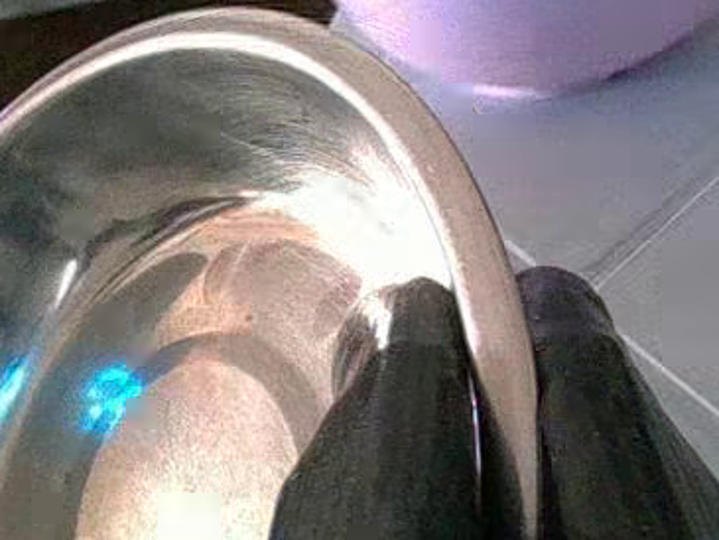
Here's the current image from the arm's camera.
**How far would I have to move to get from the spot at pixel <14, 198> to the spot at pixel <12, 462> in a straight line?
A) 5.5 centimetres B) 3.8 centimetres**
A

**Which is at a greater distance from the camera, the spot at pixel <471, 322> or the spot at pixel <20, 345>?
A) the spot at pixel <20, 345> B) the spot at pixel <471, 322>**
A

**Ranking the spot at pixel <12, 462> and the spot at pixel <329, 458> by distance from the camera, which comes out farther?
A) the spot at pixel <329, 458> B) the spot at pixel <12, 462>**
B

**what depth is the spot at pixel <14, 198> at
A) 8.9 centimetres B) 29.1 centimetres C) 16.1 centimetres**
C

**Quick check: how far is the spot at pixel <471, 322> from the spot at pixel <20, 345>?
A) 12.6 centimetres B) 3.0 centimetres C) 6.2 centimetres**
A

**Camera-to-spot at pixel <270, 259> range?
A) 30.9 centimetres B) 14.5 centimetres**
B

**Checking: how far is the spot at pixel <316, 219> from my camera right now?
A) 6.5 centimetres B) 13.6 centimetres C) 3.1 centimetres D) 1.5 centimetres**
B

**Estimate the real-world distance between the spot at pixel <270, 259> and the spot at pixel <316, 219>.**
1.4 centimetres

